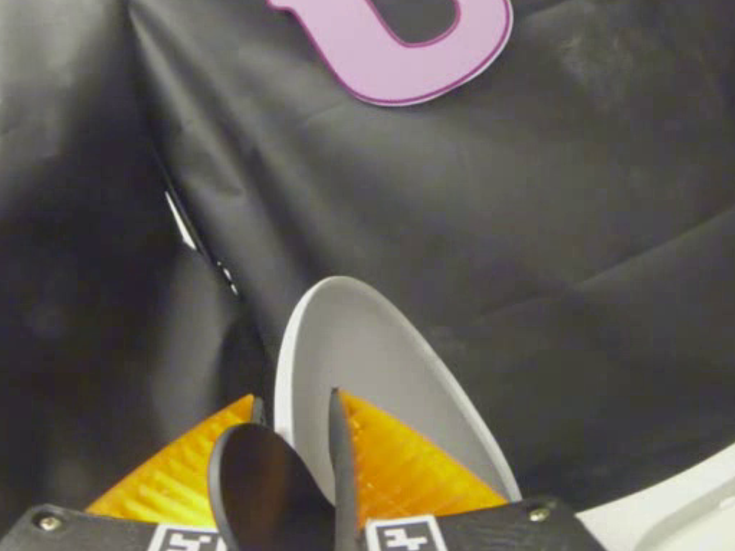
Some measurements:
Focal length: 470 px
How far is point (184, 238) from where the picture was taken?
56.7 cm
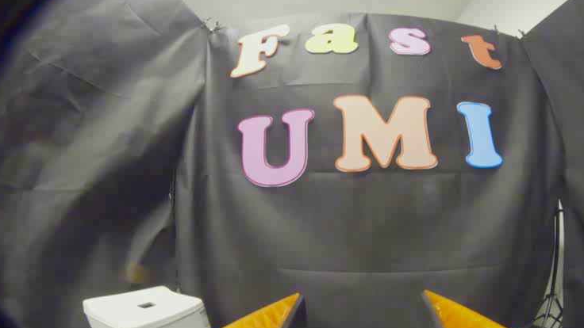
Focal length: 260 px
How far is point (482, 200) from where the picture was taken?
68.6 cm
